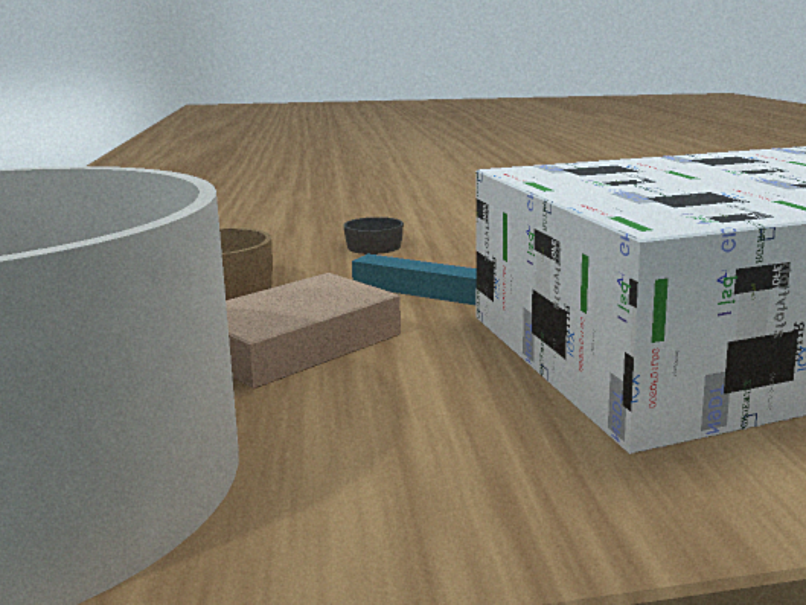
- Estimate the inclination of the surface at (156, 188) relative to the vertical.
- 0°
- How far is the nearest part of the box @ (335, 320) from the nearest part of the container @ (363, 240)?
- 3.9 in
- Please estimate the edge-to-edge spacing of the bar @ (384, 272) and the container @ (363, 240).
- 1.9 in
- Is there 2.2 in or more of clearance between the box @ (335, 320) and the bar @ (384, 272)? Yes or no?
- no
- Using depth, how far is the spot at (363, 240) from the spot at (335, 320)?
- 6.4 in
